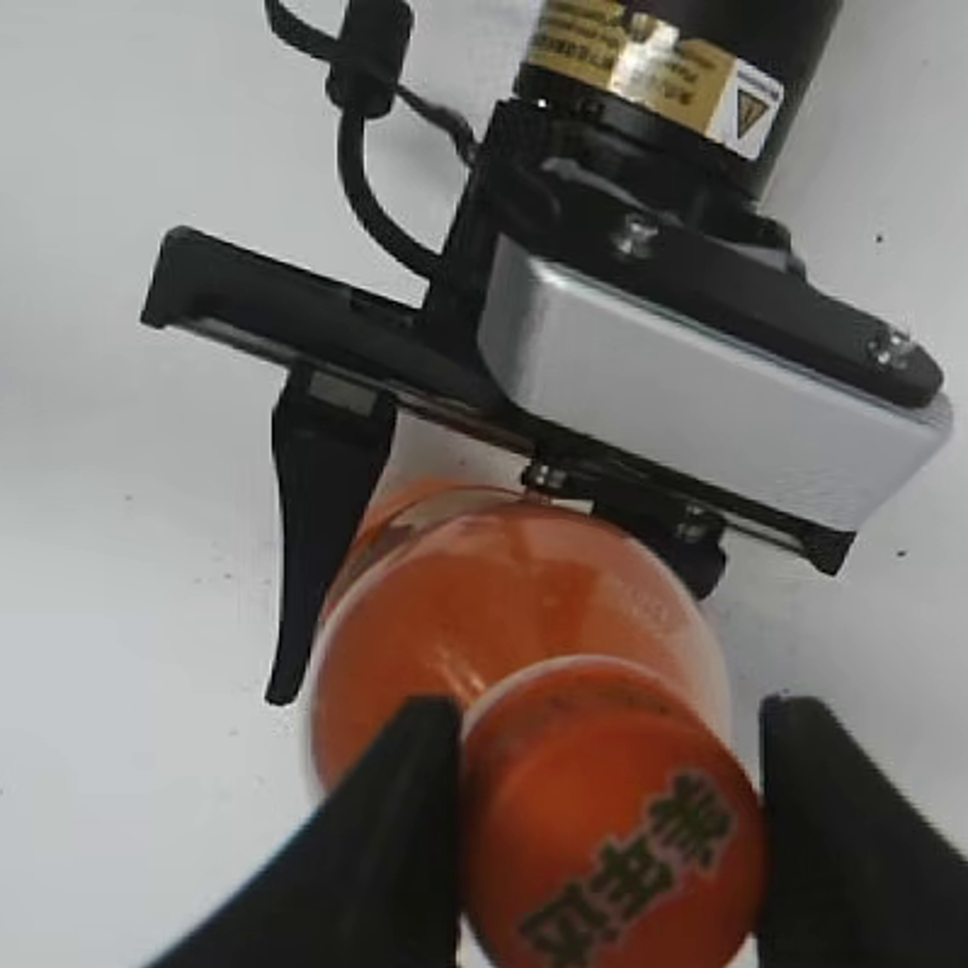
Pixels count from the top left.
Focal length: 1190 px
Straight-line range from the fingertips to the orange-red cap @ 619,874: 18 millimetres.
